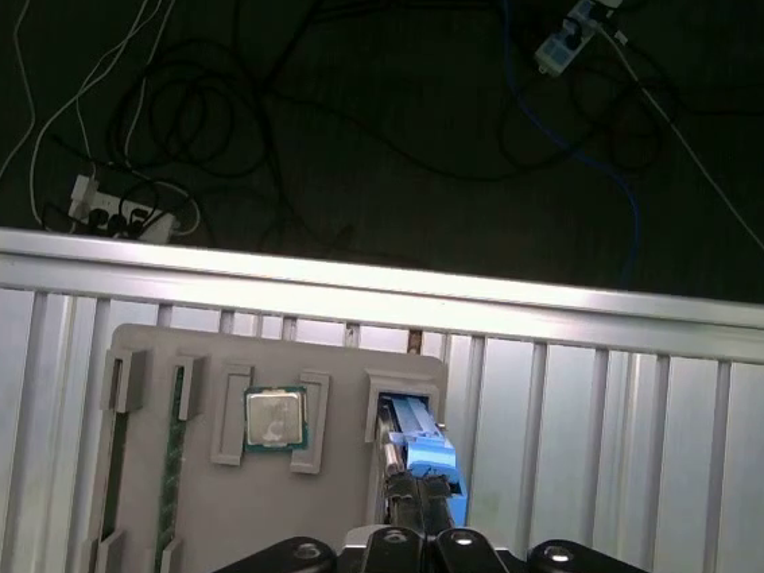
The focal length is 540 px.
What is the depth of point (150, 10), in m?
1.172
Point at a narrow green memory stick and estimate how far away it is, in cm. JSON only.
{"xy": [174, 457], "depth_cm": 31.0}
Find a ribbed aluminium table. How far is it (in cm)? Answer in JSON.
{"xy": [640, 471], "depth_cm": 33.4}
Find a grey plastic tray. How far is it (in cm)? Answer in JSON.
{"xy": [336, 495], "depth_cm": 32.3}
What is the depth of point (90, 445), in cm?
33.0
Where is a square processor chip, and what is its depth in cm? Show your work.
Position in the image: (272, 418)
Edge pixels: (244, 417), (306, 417)
Size in pixels = 306 - 244 = 62 px
True size ≈ 3.7 cm
Depth = focal length · true size / size in pixels = 540 · 3.7 / 62 = 32.2 cm
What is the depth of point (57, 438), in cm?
33.0
